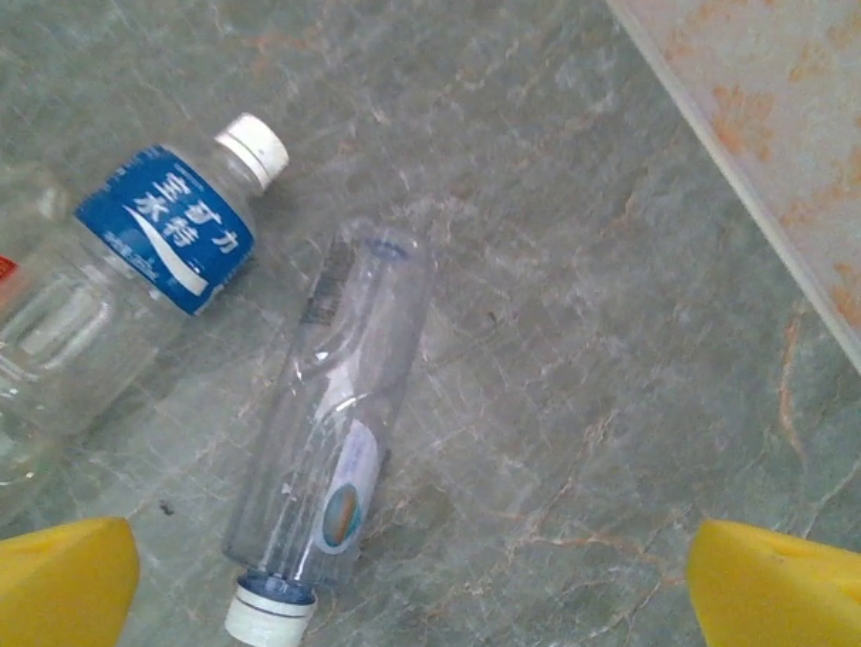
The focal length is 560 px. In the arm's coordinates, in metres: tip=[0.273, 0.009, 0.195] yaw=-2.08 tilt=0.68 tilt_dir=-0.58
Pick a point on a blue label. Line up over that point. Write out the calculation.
Blue label: at (151, 269)
Going straight down, the gripper lands at: (393, 493)
Offset right in the picture: about -0.100 m
Offset up in the picture: about 0.092 m
Picture right, in the arm's axes = (cos(yaw), sin(yaw)) = (cos(-2.08), sin(-2.08)) = (-0.487, -0.873)
Picture up, in the arm's axes = (-sin(yaw), cos(yaw)) = (0.873, -0.487)
Move = offset right * picture right + offset up * picture up = -0.100 * (-0.487, -0.873) + 0.092 * (0.873, -0.487) = (0.129, 0.042) m
Target = tip + move = (0.273, 0.009) + (0.129, 0.042) = (0.402, 0.051) m
Distance to move = sqrt(0.129^2 + 0.042^2) = 0.136 m
Lined up before moving (within 0.02 m)? 0.136 >= 0.02, so no
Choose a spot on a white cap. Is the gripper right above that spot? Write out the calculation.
White cap: at (270, 617)
Going straight down, the gripper lands at: (393, 493)
Offset right in the picture: about -0.048 m
Offset up in the picture: about -0.045 m
Picture right, in the arm's axes = (cos(yaw), sin(yaw)) = (cos(-2.08), sin(-2.08)) = (-0.487, -0.873)
Picture up, in the arm's axes = (-sin(yaw), cos(yaw)) = (0.873, -0.487)
Move = offset right * picture right + offset up * picture up = -0.048 * (-0.487, -0.873) + (-0.045) * (0.873, -0.487) = (-0.016, 0.064) m
Target = tip + move = (0.273, 0.009) + (-0.016, 0.064) = (0.257, 0.073) m
Distance to move = sqrt((-0.016)^2 + 0.064^2) = 0.066 m
Lined up (within 0.02 m)? 0.066 >= 0.02, so no
